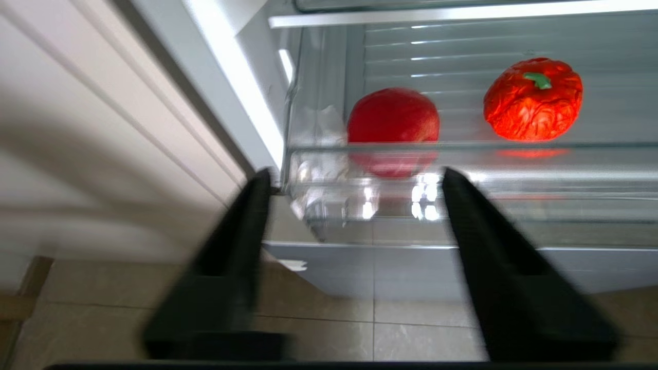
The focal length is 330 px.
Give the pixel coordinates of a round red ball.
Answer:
[393,121]

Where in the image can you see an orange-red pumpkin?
[533, 100]

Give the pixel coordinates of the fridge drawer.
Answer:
(425, 233)

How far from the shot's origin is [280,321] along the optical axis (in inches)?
39.09
